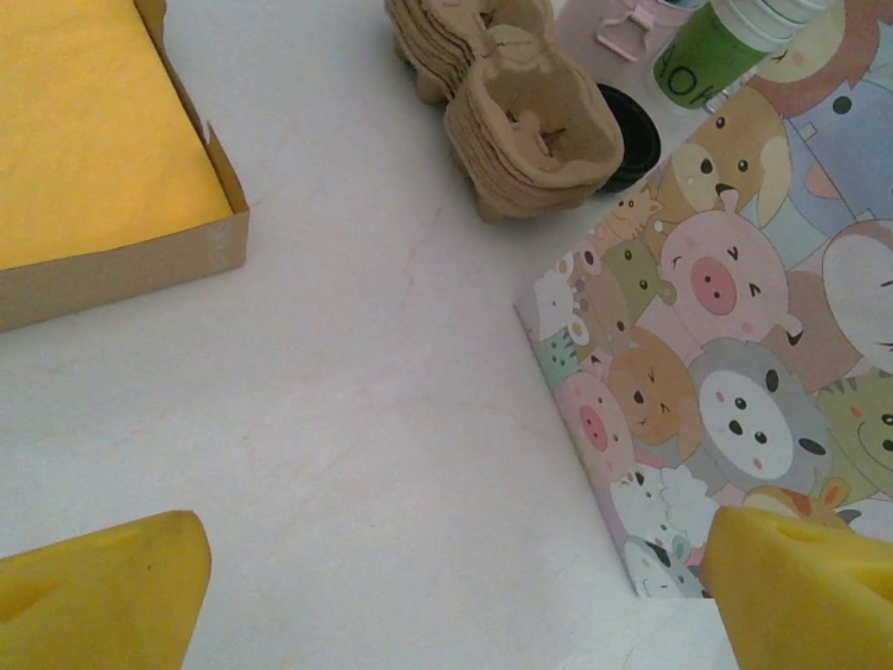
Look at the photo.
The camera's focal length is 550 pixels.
With x increasing rightward, is the step dx from the yellow napkin at (106, 168) to the image centre positive?
yes
Say the cardboard box at (42, 292) is blown leftward. Does it drift toward the edge or the middle of the image?
the edge
